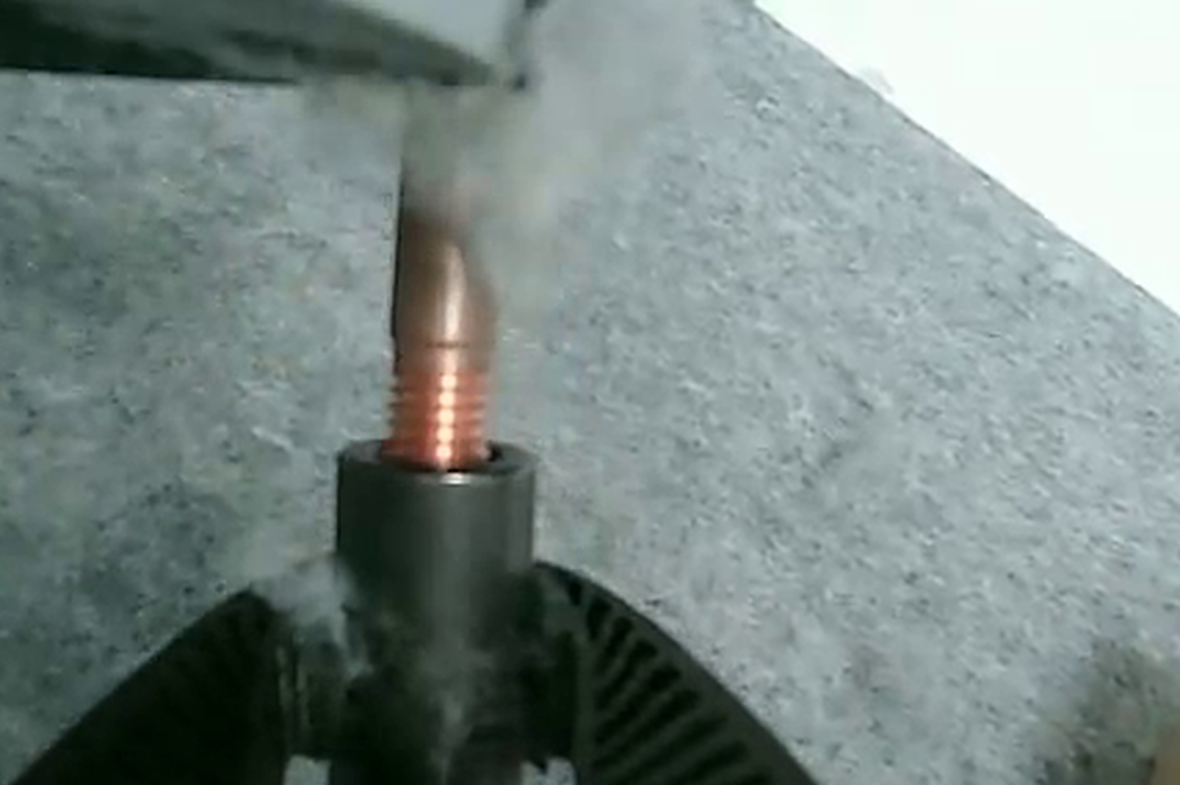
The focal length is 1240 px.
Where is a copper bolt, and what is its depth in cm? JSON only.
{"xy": [443, 302], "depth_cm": 11.3}
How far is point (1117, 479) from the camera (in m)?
0.348
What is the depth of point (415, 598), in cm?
11.0
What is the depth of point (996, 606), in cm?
29.3
